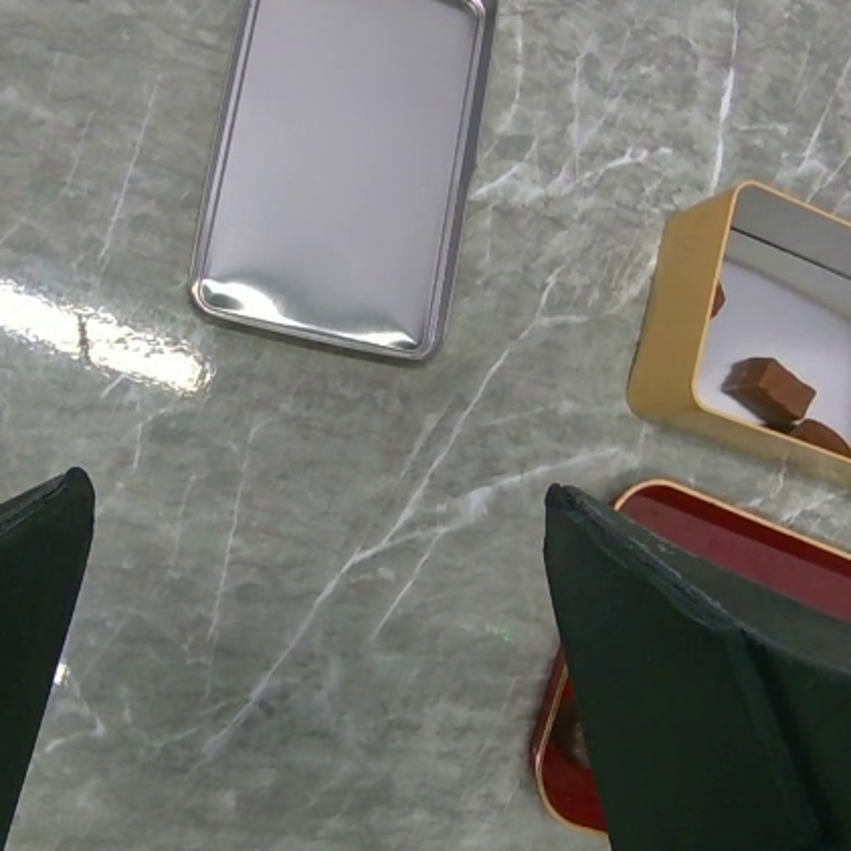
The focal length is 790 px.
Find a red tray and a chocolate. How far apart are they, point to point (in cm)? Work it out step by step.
Red tray: pixel (801, 569), depth: about 42.2 cm
Chocolate: pixel (761, 383), depth: about 40.4 cm
Gap across the image: about 10.5 cm
Depth gap = 42.2 - 40.4 = 1.8 cm
Straight-line distance = sqrt(gap across the image^2 + depth gap^2) = sqrt(10.5^2 + 1.8^2) = 10.7 cm
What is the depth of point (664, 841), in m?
0.092
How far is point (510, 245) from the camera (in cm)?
39.2
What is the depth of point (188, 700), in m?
0.340
